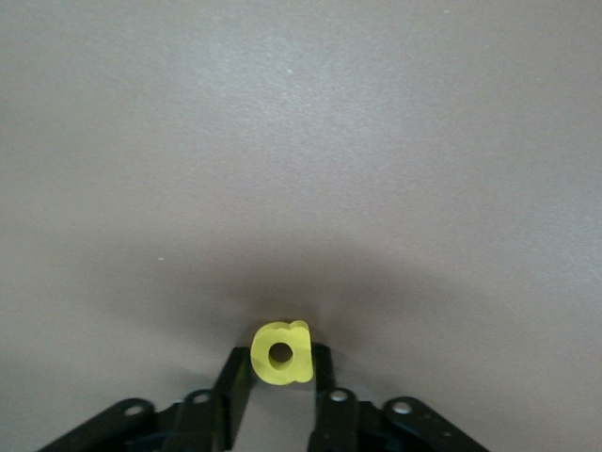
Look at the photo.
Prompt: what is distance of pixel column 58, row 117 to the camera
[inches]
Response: 5.6

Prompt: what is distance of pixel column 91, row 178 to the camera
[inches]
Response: 5.7

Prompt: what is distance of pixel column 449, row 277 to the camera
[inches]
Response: 5.9

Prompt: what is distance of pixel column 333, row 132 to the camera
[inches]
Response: 5.7

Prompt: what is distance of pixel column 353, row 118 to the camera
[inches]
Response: 5.7

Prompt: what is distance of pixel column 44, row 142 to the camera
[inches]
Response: 5.6

